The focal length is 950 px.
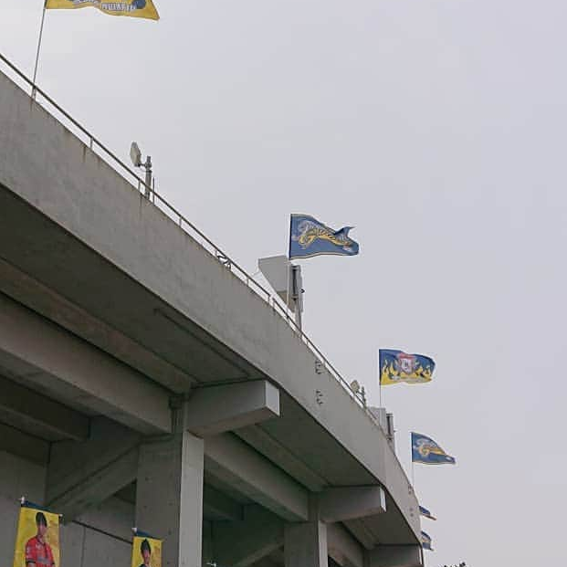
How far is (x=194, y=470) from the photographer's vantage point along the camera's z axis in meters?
22.3

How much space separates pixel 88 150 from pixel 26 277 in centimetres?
264

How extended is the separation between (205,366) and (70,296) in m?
4.34

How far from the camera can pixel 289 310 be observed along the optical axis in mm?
26539

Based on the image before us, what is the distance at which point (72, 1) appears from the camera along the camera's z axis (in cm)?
1713

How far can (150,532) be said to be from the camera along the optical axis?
21385 millimetres

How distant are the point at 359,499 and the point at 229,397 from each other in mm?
10102

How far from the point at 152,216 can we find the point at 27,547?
6571 millimetres

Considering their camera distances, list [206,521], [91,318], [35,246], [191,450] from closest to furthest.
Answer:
[35,246]
[91,318]
[191,450]
[206,521]

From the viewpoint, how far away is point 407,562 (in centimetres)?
3989

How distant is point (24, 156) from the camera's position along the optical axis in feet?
48.8

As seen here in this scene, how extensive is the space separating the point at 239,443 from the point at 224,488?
3901 mm

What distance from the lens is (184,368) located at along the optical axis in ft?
70.2

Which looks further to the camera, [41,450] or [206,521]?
[206,521]

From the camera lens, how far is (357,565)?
128 feet

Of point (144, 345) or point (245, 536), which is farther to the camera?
point (245, 536)

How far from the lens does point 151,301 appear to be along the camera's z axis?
18155 mm

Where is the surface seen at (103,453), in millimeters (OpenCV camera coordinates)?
(-4380, 4130, 22967)

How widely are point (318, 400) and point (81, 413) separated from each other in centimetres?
610

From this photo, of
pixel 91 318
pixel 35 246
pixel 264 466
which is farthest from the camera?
pixel 264 466

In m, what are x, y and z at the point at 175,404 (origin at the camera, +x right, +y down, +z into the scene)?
(-2.56, 2.85, 22.42)

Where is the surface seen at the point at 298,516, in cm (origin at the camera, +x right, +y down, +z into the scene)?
(43, 722, 2985)

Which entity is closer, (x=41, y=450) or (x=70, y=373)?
(x=70, y=373)
